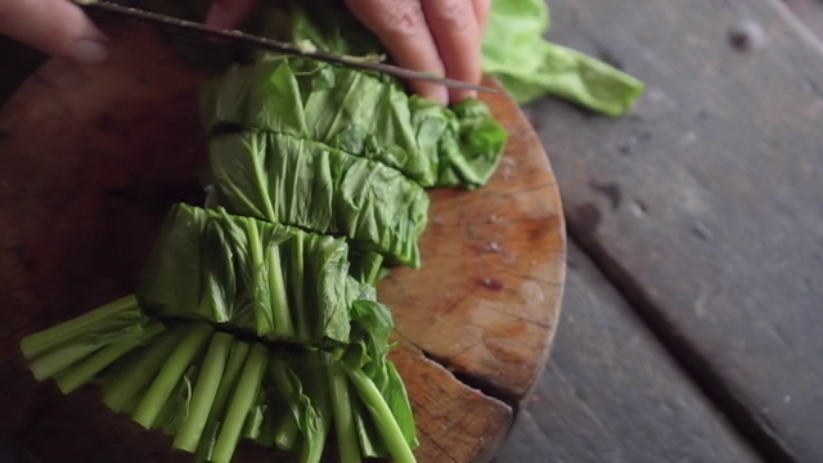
<question>Sanity check: how long is the green leafy vegetable seen at column 358, row 120 really?</question>
<answer>135 millimetres</answer>
